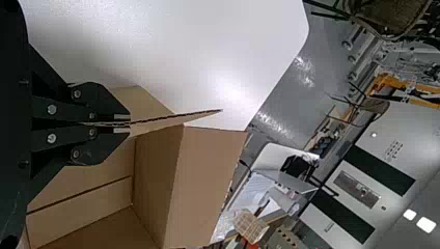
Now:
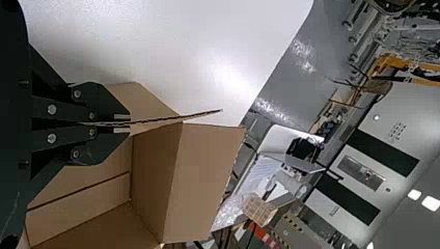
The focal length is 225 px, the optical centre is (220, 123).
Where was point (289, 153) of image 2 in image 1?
[283, 170]
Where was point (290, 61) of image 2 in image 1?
[290, 76]
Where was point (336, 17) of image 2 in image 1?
[336, 36]
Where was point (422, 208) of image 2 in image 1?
[417, 228]
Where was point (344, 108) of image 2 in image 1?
[341, 124]
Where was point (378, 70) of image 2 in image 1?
[376, 88]
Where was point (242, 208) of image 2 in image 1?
[233, 223]
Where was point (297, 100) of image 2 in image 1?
[295, 115]
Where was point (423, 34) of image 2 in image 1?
[420, 57]
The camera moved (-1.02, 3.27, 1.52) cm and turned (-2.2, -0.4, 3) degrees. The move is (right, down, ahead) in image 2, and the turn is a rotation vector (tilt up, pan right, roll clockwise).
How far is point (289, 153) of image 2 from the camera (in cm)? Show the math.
In image 1: (283, 170)
Lens distortion: small
Corrected for the turn = (283, 170) rotated by (2.2, 0.4, -3) degrees = (286, 158)
Disparity in y = 158 − 153 = 5 px, too small to triangulate
Depth by eye ≈ 138.4 cm
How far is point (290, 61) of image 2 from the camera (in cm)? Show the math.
In image 1: (290, 76)
Lens distortion: small
Corrected for the turn = (290, 76) rotated by (2.2, 0.4, -3) degrees = (290, 63)
Disparity in y = 63 − 61 = 2 px, too small to triangulate
Depth by eye ≈ 241.2 cm
